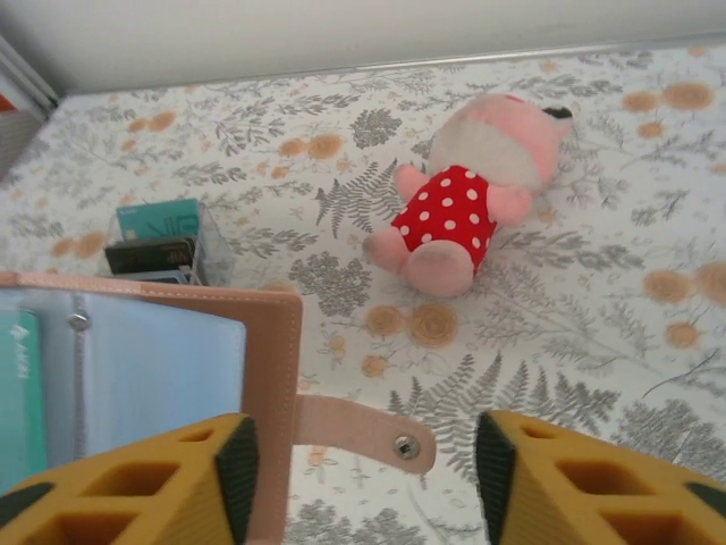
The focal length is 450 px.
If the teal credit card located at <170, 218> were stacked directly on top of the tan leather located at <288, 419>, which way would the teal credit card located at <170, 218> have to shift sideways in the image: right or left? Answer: right
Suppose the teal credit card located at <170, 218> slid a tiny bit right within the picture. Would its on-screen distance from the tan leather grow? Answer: no
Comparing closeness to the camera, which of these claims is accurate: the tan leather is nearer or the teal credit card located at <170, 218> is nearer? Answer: the tan leather is nearer
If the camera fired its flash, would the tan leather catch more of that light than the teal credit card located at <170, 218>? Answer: yes
